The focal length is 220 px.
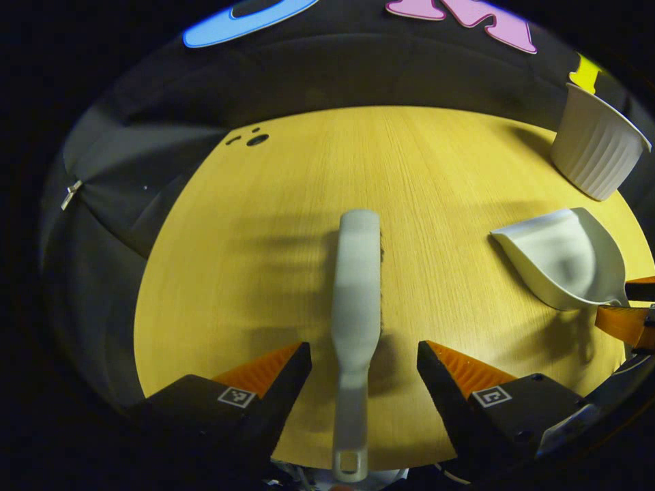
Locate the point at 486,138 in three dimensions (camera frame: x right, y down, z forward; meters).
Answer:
(0.299, -0.246, 0.295)

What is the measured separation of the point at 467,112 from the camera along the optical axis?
0.366 metres

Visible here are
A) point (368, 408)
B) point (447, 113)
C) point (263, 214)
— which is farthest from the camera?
point (447, 113)

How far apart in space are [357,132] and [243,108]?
32.9cm

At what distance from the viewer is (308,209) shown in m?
0.268

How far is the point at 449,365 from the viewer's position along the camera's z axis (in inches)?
3.53

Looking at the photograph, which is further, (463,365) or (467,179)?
(467,179)

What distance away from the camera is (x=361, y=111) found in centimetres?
40.9

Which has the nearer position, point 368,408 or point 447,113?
point 368,408

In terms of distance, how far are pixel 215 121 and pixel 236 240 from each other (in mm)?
469

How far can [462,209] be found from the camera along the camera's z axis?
22.2 centimetres

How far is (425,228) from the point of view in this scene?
0.718 ft

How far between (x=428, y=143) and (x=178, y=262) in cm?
45.1

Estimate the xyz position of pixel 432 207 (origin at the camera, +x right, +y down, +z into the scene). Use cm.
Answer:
(12.2, -5.2, 23.2)

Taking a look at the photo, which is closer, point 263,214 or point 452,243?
point 452,243

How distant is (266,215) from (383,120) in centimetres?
32.2

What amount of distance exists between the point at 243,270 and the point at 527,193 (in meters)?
0.406

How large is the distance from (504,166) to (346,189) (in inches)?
10.62

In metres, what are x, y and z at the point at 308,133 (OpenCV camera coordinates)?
(-0.045, -0.252, 0.382)

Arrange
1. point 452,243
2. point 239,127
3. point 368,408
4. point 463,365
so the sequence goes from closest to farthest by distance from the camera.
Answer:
point 463,365 < point 368,408 < point 452,243 < point 239,127

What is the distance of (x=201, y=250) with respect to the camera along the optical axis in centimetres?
27.1

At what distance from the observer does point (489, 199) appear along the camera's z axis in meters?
0.221

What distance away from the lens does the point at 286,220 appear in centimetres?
26.5
